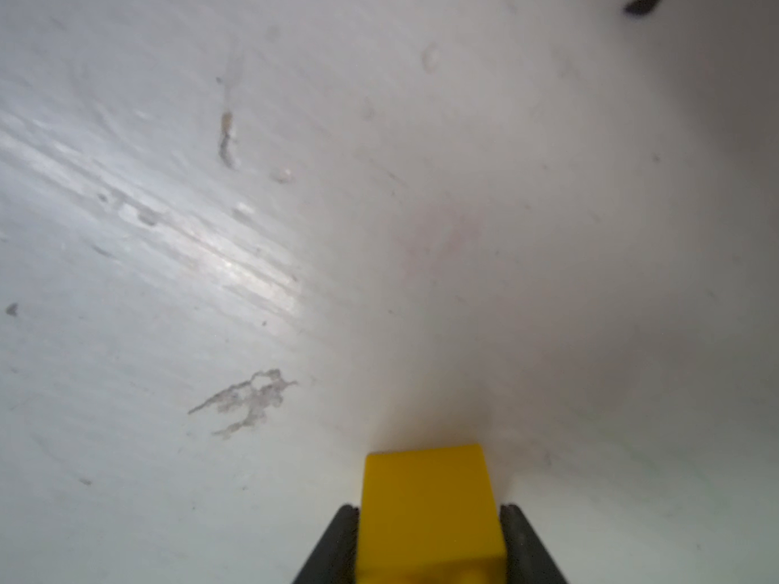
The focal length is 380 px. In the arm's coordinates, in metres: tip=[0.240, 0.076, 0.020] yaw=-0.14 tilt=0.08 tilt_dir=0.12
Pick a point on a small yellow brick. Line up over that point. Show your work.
Small yellow brick: at (424, 484)
Spot straight below the gripper: (426, 524)
Error right in the image ≈ 0.000 m
Error up in the image ≈ 0.010 m
Image right, in the arm's axes = (cos(yaw), sin(yaw)) = (cos(-0.14), sin(-0.14)) = (0.990, -0.140)
Image up, in the arm's axes = (-sin(yaw), cos(yaw)) = (0.140, 0.990)
Move = error right × image right + error up × image up = 0.000 × (0.990, -0.140) + 0.010 × (0.140, 0.990) = (0.001, 0.010) m
New position = tip + move = (0.240, 0.076) + (0.001, 0.010) = (0.241, 0.086) m
Distance to move = √(0.001² + 0.010²) = 0.010 m
Lined up already (within 0.02 m)? 0.010 < 0.02, so yes
